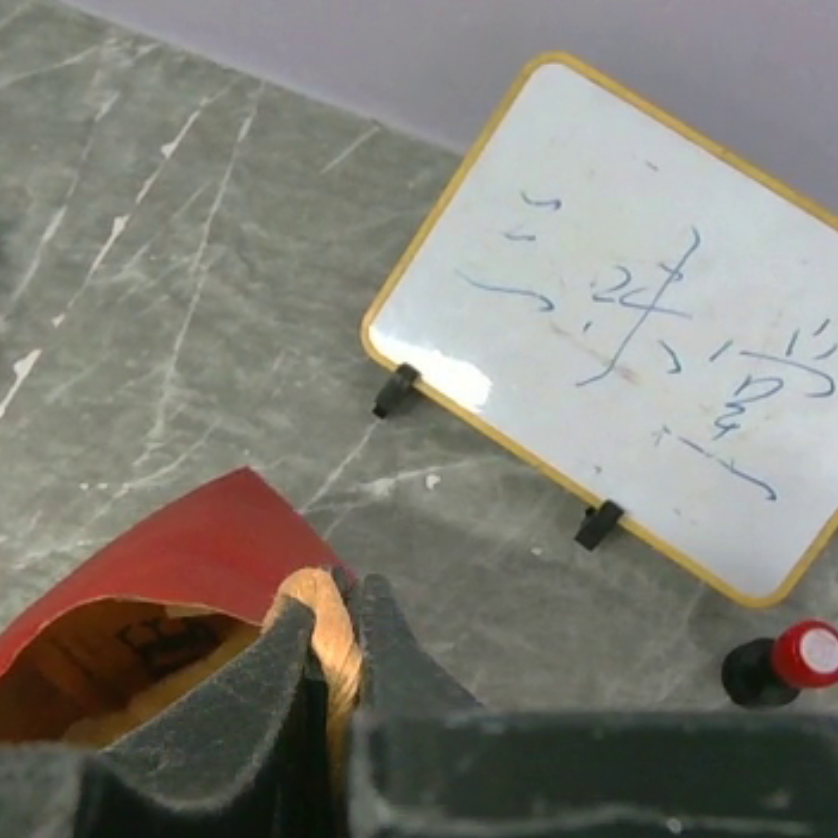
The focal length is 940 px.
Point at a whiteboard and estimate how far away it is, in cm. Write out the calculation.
Location: (624, 303)
Edges: (563, 485), (768, 178)
Size in pixels = sqrt((768 - 563)^2 + (485 - 178)^2) = 369 px
Real size ≈ 21.1 cm
Distance from the camera = focal length * real size / size in pixels = 940 * 21.1 / 369 = 53.8 cm
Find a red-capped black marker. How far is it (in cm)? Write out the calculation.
Location: (767, 672)
Edges: (776, 639), (798, 694)
Size in pixels = sqrt((798 - 776)^2 + (694 - 639)^2) = 59 px
Real size ≈ 3.2 cm
Distance from the camera = focal length * real size / size in pixels = 940 * 3.2 / 59 = 51.0 cm
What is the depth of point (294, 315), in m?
0.617
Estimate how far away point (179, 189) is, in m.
0.646
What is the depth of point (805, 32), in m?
0.521
